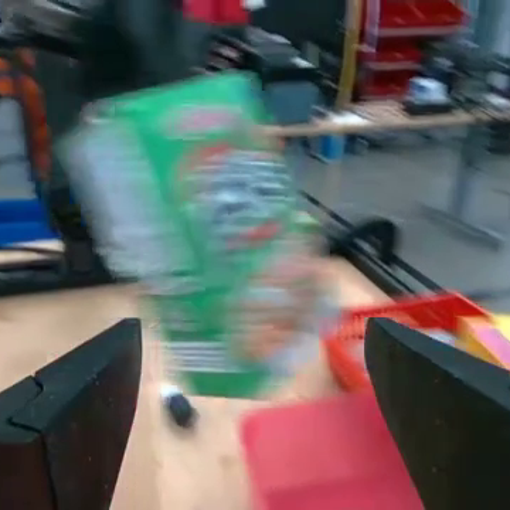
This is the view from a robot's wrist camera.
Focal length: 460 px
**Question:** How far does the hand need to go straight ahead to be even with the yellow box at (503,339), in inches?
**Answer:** 5.2 inches.

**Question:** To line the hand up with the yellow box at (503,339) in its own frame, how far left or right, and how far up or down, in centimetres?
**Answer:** 15.8 centimetres right; 7.9 centimetres down.

